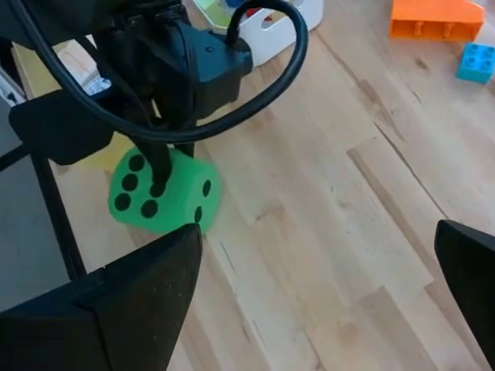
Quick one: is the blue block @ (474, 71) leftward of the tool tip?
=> No.
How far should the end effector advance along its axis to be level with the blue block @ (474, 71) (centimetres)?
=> 27.0 cm.
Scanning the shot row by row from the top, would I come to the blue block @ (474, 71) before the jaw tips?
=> Yes.
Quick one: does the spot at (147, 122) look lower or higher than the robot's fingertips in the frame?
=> Higher.
